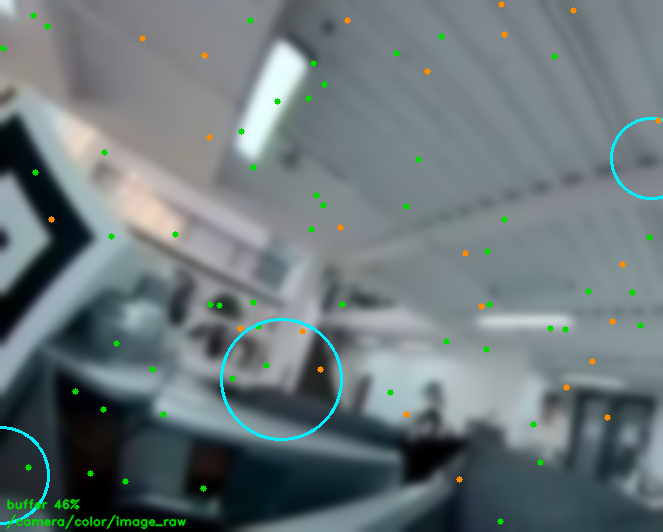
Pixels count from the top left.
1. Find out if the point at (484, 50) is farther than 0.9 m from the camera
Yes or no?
Yes
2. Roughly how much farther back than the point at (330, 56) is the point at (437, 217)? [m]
The offset in depth of the point at (437, 217) relative to the point at (330, 56) is 0.97 m.
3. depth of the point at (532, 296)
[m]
Seen from the camera, the point at (532, 296) lies at a depth of 3.21 m.
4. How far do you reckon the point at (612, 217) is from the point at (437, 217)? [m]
Measured point to point, the point at (612, 217) and the point at (437, 217) are 1.58 m apart.
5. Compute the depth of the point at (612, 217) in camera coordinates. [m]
The distance between the camera and the point at (612, 217) comes out to 1.66 m.
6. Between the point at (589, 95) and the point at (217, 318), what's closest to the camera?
When the point at (589, 95) and the point at (217, 318) are compared by distance to the camera, the closer is the point at (589, 95).
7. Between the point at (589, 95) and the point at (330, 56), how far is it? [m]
distance from the point at (330, 56) to the point at (589, 95) is roughly 1.53 m
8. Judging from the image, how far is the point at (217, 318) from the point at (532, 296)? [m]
A straight line from the point at (217, 318) to the point at (532, 296) would be 3.52 m long.
